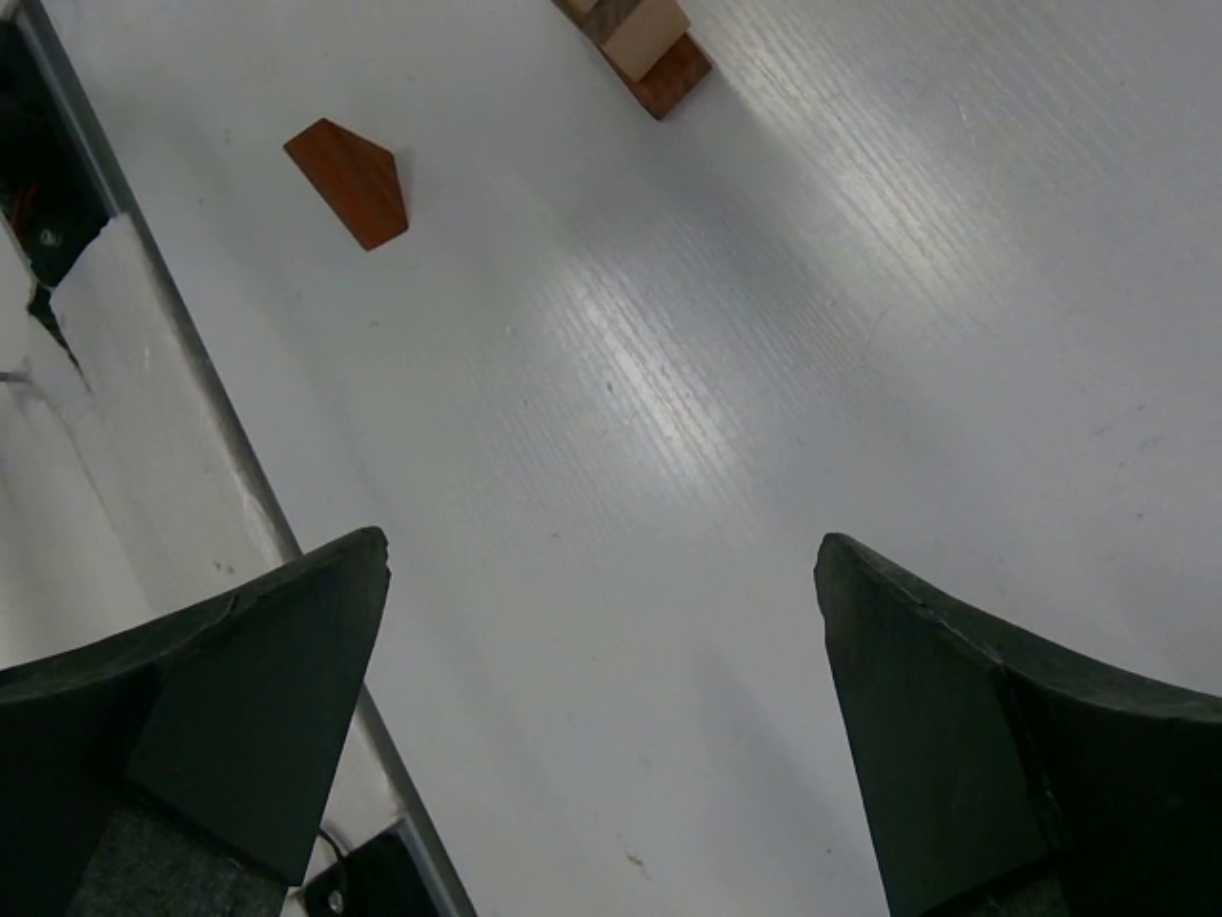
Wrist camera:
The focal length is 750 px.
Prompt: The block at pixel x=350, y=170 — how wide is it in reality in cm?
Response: I'd put it at 3.9cm.

